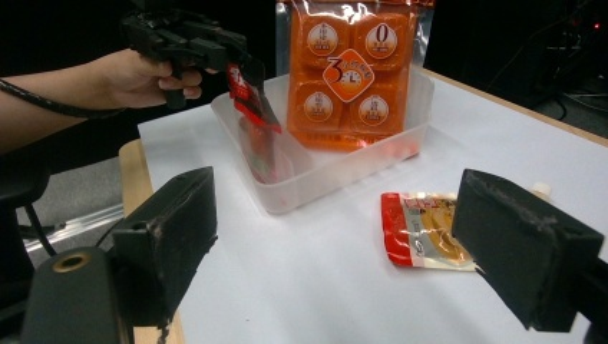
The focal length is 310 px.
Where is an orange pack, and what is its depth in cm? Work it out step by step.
Pixel: (352, 39)
Edge pixels: (290, 73), (407, 76)
Span in pixels = √((407 − 290)² + (76 − 73)²) = 117 px
Actual span ≈ 14.3 cm
Depth = focal length × actual span ÷ span in pixels = 310 × 14.3 ÷ 117 = 37.9 cm
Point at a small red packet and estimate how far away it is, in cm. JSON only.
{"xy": [420, 244], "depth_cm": 27.3}
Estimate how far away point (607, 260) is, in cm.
26.0
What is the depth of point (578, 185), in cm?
32.6
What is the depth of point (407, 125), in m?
0.396
